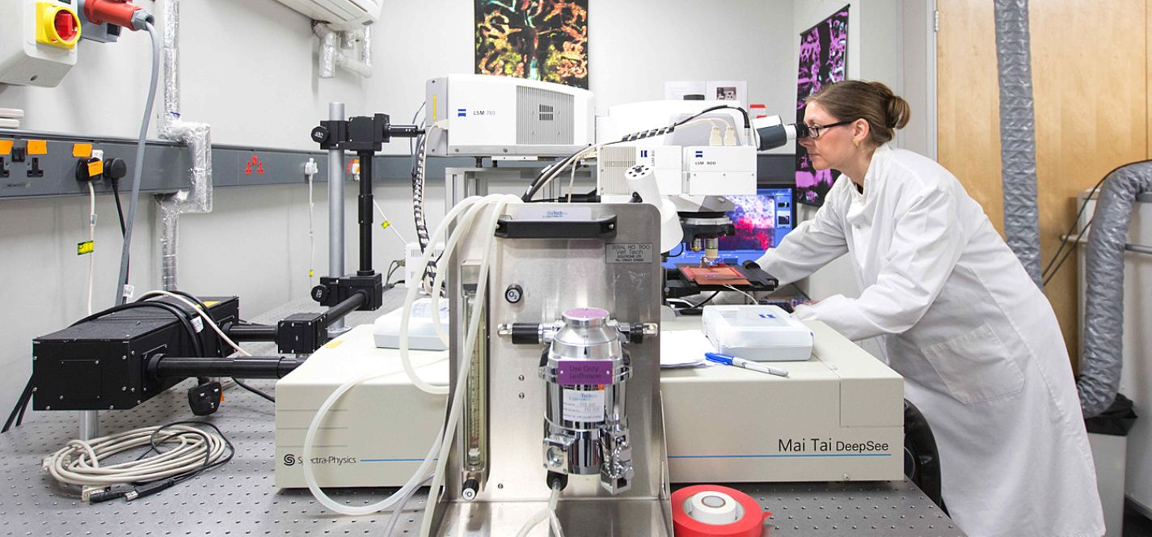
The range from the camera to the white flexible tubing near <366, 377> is 1.17 metres.
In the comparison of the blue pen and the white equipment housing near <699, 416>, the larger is the white equipment housing.
